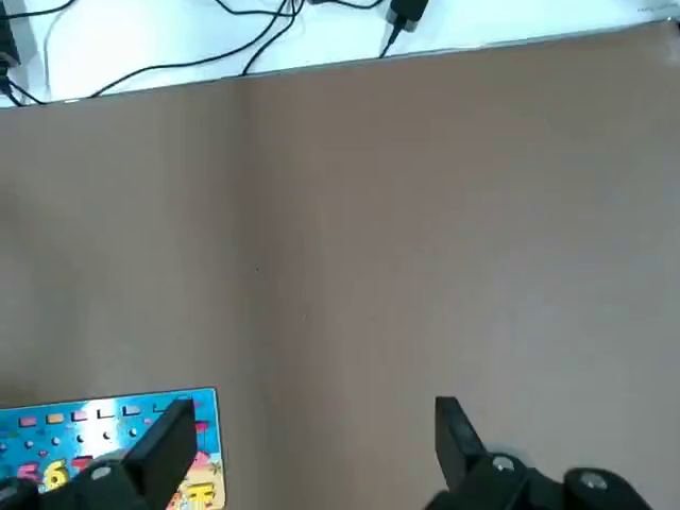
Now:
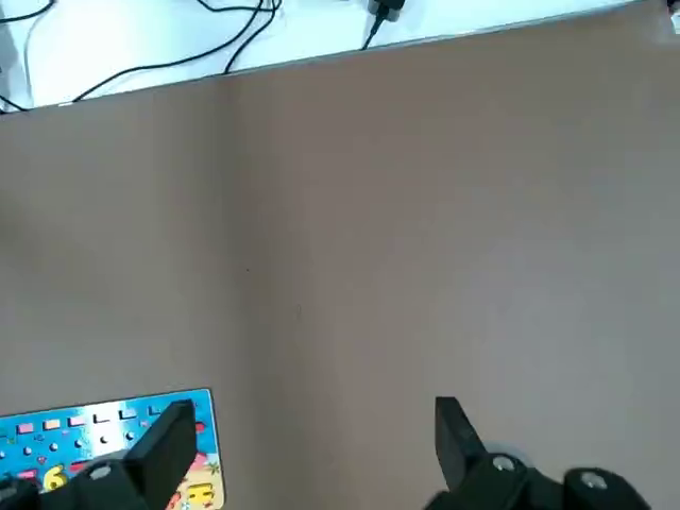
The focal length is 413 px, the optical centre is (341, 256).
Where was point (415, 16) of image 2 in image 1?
[433, 28]
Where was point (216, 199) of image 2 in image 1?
[228, 199]
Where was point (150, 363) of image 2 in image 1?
[156, 361]
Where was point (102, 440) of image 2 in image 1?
[105, 436]
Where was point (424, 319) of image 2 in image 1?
[430, 327]
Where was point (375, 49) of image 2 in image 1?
[392, 58]
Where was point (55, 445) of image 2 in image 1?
[57, 440]
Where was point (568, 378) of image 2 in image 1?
[571, 392]
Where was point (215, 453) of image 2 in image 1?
[217, 452]
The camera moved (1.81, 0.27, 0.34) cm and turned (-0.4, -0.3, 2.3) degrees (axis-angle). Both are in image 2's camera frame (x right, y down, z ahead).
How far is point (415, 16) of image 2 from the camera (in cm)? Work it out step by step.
In image 1: (433, 28)
Lens distortion: small
Corrected for the turn = (433, 28) rotated by (0.4, 0.3, -2.3) degrees = (426, 20)
Parallax in x = 426 - 415 = 11 px
Pixels from centre = 426 - 341 = 85 px
Depth = (focal length * move right - pixels from centre * move ahead) / parallax = (413 * 1.81 - 85 * 0.34) / 11 = (747.53 - 28.9) / 11 = 718.63 / 11 = 65.3 cm
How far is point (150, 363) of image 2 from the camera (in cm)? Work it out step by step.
In image 1: (156, 361)
Lens distortion: small
Corrected for the turn = (156, 361) rotated by (0.4, 0.3, -2.3) degrees = (163, 365)
Parallax in x = 163 - 150 = 13 px
Pixels from centre = 163 - 341 = -178 px
Depth = (focal length * move right - pixels from centre * move ahead) / parallax = (413 * 1.81 - (-178) * 0.34) / 13 = (747.53 - (-60.52)) / 13 = 808.05 / 13 = 62.2 cm
